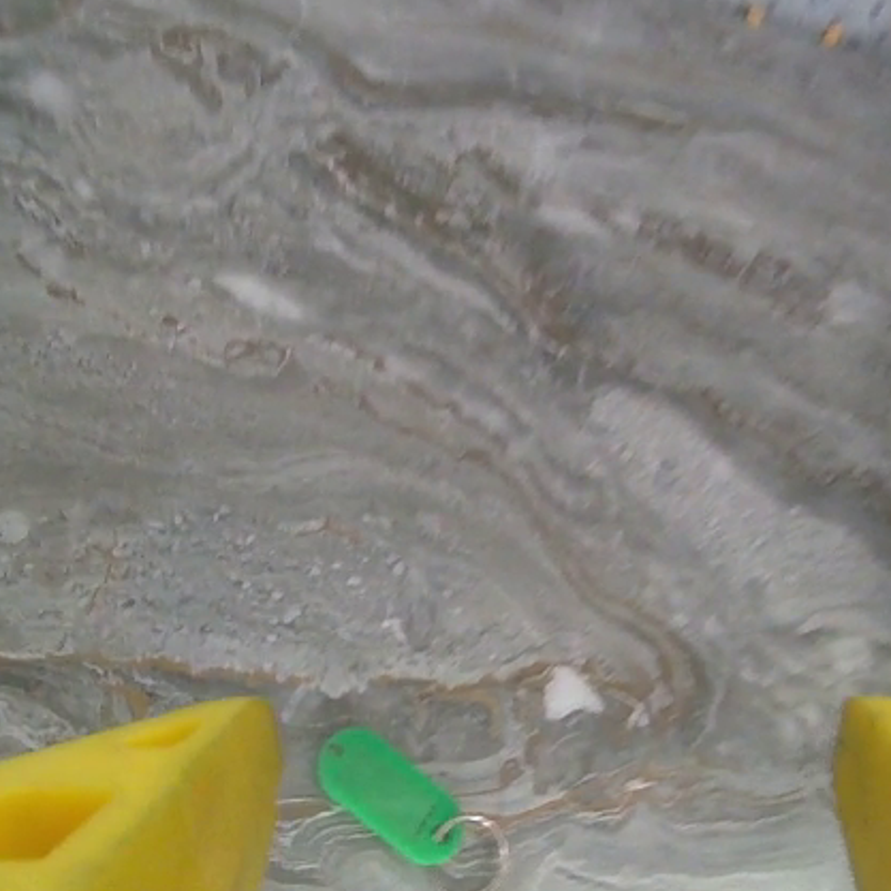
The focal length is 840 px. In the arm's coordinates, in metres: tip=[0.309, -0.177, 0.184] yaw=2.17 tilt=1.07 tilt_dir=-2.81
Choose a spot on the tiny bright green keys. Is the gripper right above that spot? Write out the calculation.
Tiny bright green keys: pixel (389, 793)
Going straight down, the gripper lands at: (286, 864)
Error right in the image ≈ 0.026 m
Error up in the image ≈ 0.020 m
Image right, in the arm's axes = (cos(yaw), sin(yaw)) = (cos(2.17), sin(2.17)) = (-0.564, 0.826)
Image up, in the arm's axes = (-sin(yaw), cos(yaw)) = (-0.826, -0.564)
Move = error right × image right + error up × image up = 0.026 × (-0.564, 0.826) + 0.020 × (-0.826, -0.564) = (-0.031, 0.010) m
Goal = tip + move = (0.309, -0.177) + (-0.031, 0.010) = (0.278, -0.167) m
Distance to move = √((-0.031)² + 0.010²) = 0.033 m
Lined up (within 0.02 m)? 0.033 ≥ 0.02, so no
